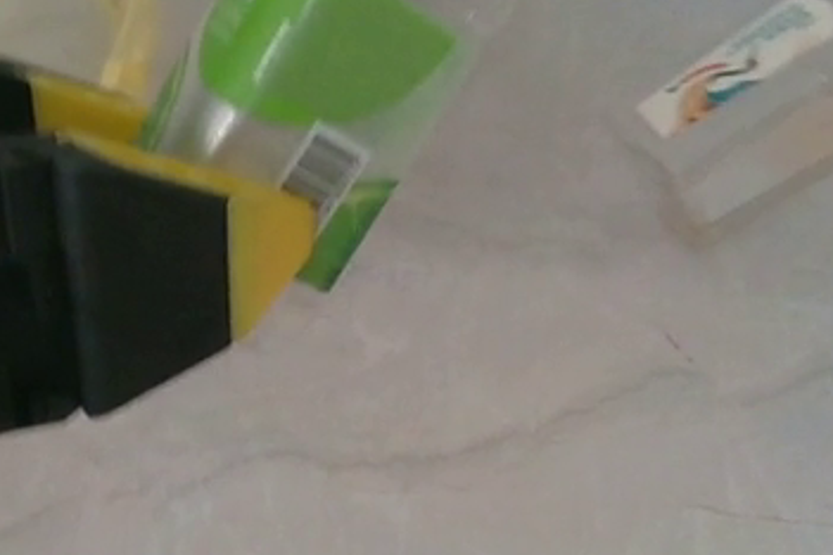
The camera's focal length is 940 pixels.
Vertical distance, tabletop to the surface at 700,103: 2.3 inches
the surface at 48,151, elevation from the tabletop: 9.9 inches
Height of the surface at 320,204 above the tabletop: 7.4 inches
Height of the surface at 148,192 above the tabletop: 9.2 inches
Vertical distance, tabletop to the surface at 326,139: 7.9 inches
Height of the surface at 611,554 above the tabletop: 0.0 inches
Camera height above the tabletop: 12.6 inches
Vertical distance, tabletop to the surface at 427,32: 8.0 inches
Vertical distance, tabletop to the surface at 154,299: 8.5 inches
